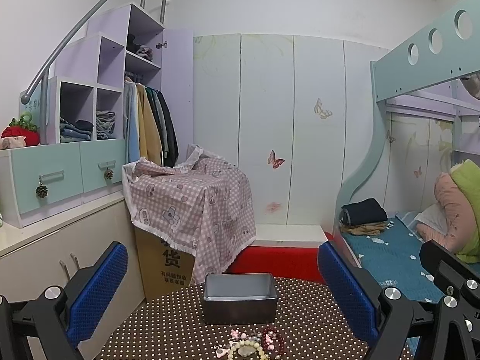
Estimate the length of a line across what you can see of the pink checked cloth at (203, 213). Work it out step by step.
True span: about 76.6 cm
Edges: (151, 161), (241, 251)
Apparent span = sqrt((241 - 151)^2 + (251 - 161)^2) = 127 px
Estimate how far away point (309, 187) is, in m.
1.710
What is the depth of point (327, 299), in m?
0.462
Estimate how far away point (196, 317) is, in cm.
43.3
